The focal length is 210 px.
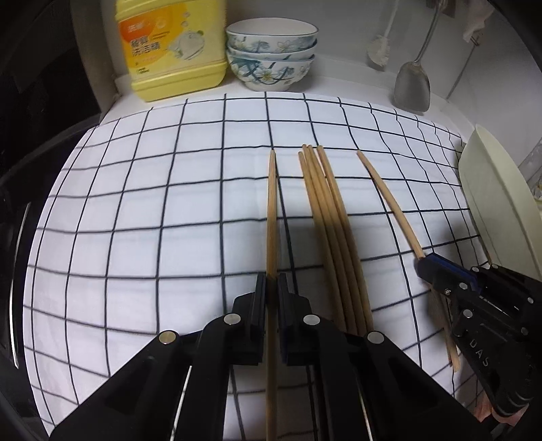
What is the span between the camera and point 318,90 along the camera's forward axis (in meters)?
0.265

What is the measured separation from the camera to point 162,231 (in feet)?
0.459

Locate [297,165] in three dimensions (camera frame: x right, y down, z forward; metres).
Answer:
(0.024, -0.054, 0.178)

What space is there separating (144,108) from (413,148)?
379 millimetres

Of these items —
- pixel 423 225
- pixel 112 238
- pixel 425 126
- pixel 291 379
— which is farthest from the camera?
pixel 425 126

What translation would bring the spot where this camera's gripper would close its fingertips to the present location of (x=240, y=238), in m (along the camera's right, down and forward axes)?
(-0.021, -0.027, 0.013)

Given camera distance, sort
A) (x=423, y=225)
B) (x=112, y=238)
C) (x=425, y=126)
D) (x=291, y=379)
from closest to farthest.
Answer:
(x=291, y=379), (x=112, y=238), (x=423, y=225), (x=425, y=126)

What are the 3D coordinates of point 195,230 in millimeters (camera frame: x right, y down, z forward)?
(-55, 3, 143)

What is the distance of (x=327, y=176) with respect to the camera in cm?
17.5

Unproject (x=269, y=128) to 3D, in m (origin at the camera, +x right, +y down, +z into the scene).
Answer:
(-0.002, -0.101, 0.197)

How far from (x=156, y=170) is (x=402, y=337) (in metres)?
0.249

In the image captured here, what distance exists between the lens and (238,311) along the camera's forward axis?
0.084 meters

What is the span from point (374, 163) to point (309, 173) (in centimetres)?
8.1

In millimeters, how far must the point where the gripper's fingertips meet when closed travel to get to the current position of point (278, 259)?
16

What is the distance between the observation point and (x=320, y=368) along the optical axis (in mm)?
52

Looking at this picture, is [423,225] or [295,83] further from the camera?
[295,83]

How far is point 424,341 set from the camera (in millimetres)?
115

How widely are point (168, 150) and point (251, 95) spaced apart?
115 mm

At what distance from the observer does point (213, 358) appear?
0.178 feet

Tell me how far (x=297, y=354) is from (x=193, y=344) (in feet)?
0.129

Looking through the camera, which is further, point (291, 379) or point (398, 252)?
point (398, 252)

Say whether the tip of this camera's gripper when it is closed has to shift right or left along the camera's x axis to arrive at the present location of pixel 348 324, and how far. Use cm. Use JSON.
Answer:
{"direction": "right", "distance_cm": 5.1}

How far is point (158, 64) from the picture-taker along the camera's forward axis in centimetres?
17.3

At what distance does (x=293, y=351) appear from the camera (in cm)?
6.4

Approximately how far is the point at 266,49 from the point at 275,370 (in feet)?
0.946

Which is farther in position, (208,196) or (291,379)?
(208,196)

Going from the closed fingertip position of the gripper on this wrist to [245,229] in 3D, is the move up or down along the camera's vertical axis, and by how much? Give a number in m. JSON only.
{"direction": "up", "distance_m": 0.033}
